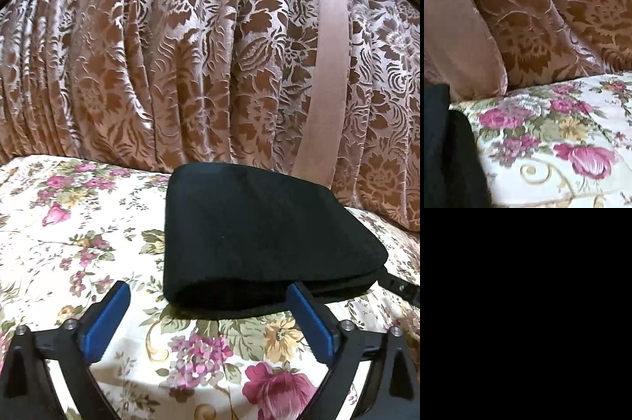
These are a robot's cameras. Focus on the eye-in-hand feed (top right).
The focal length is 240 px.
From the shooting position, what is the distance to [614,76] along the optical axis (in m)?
0.477

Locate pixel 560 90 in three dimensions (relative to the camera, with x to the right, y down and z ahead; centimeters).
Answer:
(5.7, -2.5, 41.3)

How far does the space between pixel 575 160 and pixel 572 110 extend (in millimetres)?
109

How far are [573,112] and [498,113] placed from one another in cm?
10.6

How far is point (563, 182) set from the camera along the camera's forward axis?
21.1 cm

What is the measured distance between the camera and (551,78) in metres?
0.483

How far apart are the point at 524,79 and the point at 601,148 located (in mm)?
254

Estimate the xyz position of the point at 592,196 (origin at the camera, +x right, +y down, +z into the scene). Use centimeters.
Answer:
(6.0, 7.5, 19.4)

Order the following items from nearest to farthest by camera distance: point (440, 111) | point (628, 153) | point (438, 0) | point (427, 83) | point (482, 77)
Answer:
point (440, 111)
point (628, 153)
point (438, 0)
point (482, 77)
point (427, 83)

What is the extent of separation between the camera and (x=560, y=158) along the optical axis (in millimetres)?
243

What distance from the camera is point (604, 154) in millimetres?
246

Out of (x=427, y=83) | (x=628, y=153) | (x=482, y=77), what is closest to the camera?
(x=628, y=153)

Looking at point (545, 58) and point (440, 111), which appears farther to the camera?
point (545, 58)

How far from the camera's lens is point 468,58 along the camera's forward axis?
0.366 metres

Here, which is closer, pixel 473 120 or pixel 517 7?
pixel 473 120

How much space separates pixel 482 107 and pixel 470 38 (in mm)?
109

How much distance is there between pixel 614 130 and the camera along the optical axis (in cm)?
29.2

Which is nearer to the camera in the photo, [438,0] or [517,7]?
[438,0]

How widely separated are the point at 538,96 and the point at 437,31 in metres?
0.184

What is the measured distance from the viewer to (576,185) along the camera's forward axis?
20.7 cm

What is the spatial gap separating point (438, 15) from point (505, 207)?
0.933 ft

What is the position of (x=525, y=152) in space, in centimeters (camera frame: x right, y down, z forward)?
(-0.3, 5.3, 25.7)

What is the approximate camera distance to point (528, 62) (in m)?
0.452
